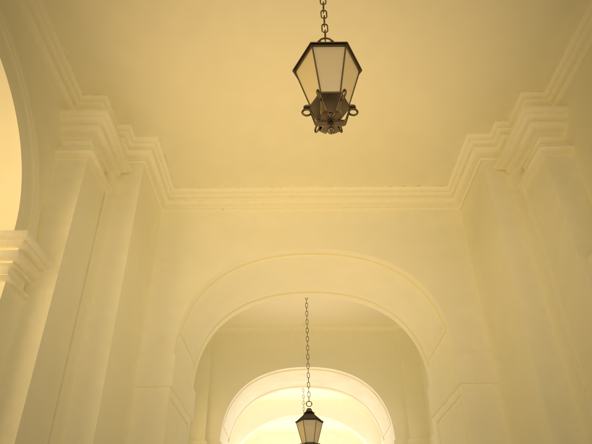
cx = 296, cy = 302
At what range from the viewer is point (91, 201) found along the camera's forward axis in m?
5.79

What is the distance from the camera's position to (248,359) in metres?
11.3

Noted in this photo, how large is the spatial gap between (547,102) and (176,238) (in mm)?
5147

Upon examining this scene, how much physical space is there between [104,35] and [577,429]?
6.35 metres

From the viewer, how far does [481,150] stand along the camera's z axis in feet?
21.8

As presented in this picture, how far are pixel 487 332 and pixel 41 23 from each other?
620 centimetres

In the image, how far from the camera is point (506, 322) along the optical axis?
599cm

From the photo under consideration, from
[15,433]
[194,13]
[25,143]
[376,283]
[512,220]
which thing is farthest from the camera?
[376,283]

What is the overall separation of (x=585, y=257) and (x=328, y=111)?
3180 mm

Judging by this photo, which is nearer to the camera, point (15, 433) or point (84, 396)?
point (15, 433)

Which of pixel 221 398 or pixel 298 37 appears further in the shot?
pixel 221 398

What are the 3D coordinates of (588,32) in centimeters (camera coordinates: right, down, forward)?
(308, -285, 534)

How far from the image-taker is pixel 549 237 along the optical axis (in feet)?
18.5

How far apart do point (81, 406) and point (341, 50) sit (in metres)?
4.06

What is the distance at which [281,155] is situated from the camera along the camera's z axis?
6969mm

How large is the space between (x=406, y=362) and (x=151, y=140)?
7106 millimetres

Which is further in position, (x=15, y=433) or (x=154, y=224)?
(x=154, y=224)

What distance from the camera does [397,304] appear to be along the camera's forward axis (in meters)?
7.84

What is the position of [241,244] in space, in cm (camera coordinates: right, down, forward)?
(-79, -84, 728)

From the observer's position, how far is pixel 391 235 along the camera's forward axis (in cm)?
736

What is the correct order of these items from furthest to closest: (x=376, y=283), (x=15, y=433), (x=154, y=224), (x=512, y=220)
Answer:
1. (x=376, y=283)
2. (x=154, y=224)
3. (x=512, y=220)
4. (x=15, y=433)

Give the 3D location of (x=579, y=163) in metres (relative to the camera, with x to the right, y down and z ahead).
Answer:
(3.12, -1.54, 5.57)

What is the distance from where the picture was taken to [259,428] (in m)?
15.9
